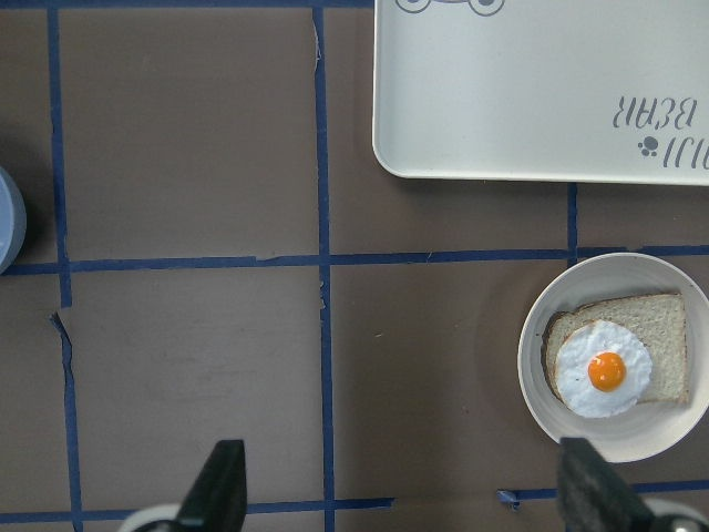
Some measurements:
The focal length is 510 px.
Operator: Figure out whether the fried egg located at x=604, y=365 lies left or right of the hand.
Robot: right
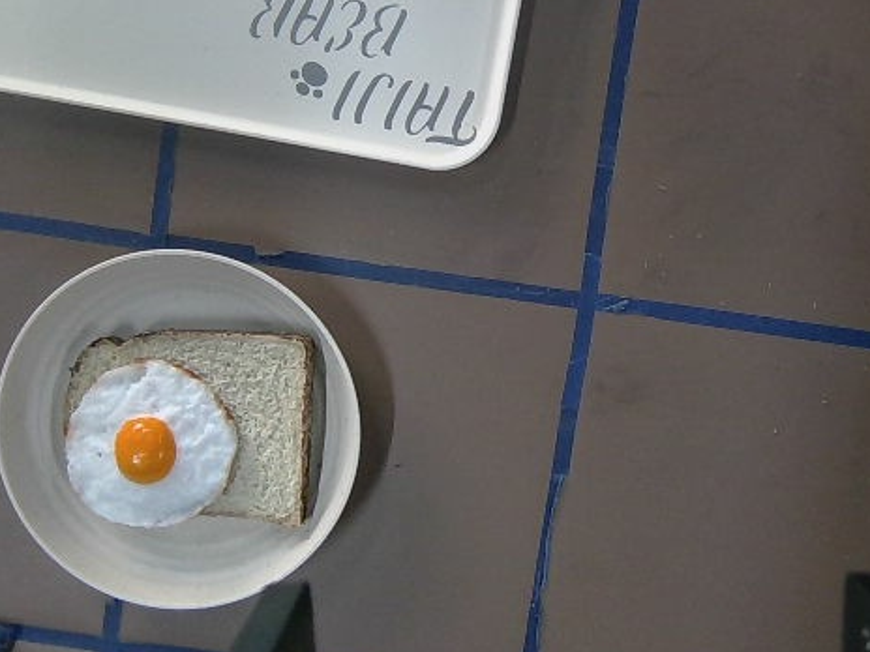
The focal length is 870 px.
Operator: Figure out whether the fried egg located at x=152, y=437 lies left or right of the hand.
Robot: left
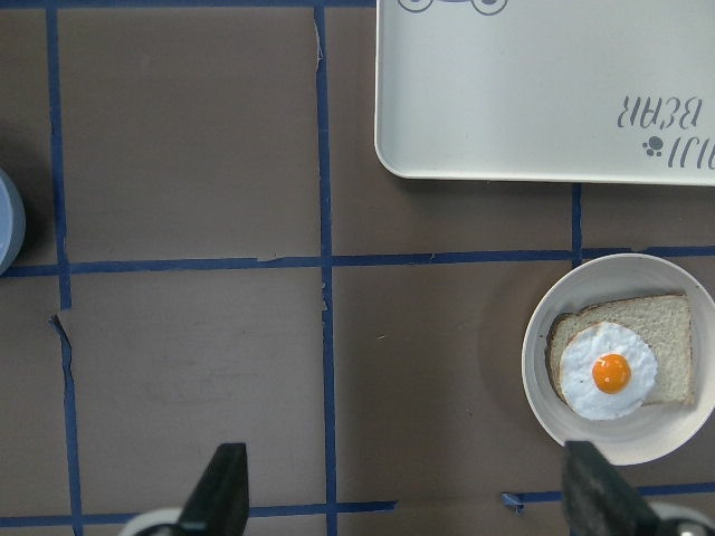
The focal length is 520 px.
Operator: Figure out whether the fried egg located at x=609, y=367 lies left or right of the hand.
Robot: right
